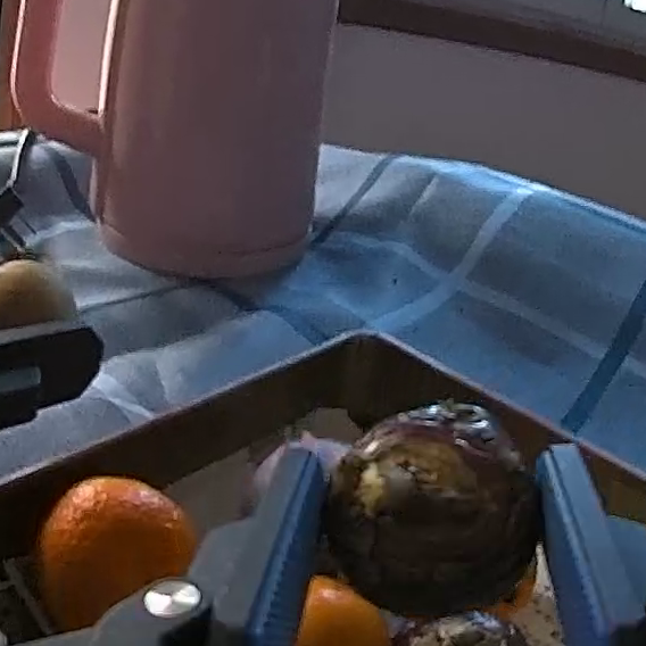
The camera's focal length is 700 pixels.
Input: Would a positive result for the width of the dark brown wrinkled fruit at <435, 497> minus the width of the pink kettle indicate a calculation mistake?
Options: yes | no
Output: yes
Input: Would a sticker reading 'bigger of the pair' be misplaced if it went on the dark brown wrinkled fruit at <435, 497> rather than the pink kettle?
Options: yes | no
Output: yes
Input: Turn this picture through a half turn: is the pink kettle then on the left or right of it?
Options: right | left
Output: right
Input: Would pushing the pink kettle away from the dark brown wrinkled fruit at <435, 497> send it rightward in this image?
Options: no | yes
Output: no
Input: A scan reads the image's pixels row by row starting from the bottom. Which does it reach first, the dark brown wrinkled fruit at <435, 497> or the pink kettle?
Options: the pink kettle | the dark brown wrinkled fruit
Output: the dark brown wrinkled fruit
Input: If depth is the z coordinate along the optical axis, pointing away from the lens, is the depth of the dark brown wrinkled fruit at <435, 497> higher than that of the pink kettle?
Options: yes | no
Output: no
